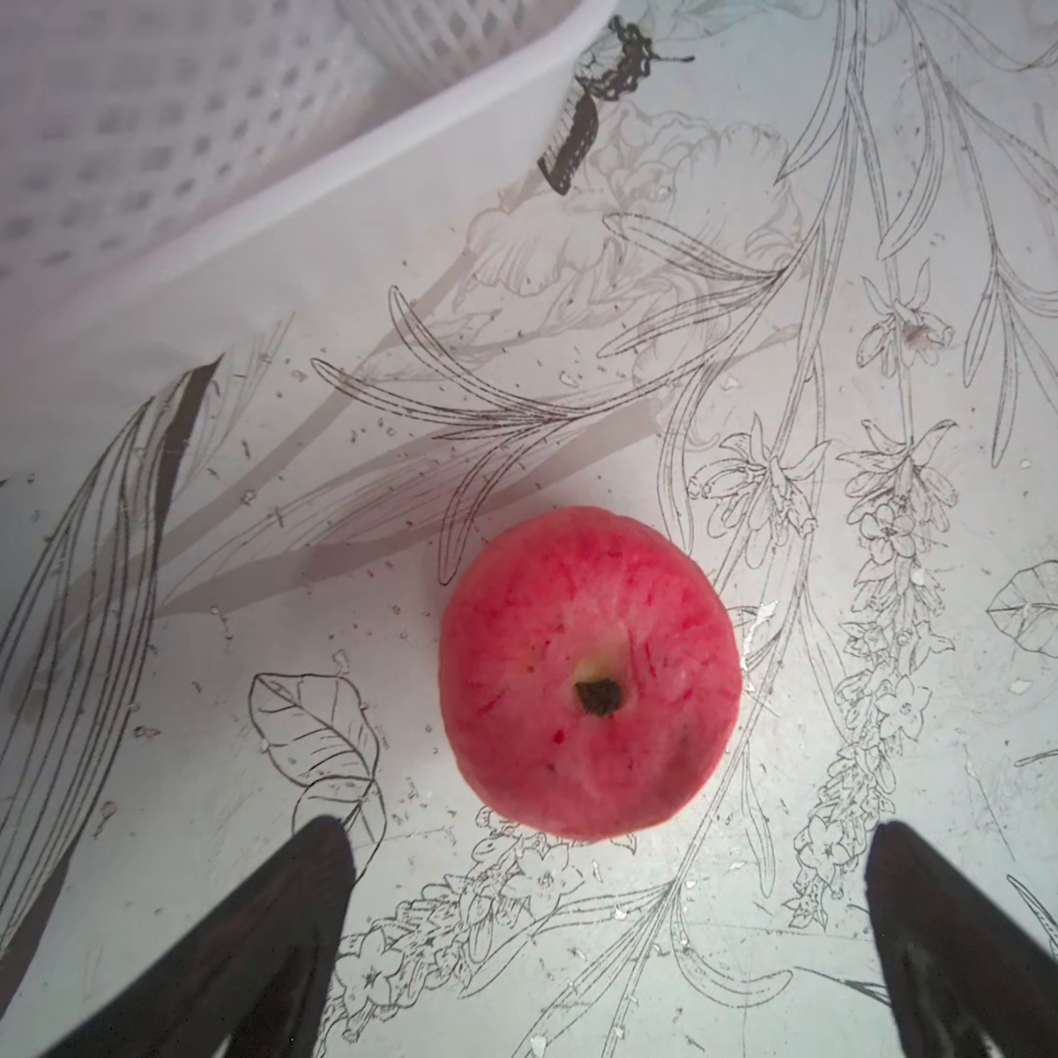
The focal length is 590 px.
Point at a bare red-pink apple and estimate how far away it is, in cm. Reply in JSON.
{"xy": [591, 659], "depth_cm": 12.1}
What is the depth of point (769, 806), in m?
0.195
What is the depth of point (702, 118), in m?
0.200
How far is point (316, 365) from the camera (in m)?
0.174
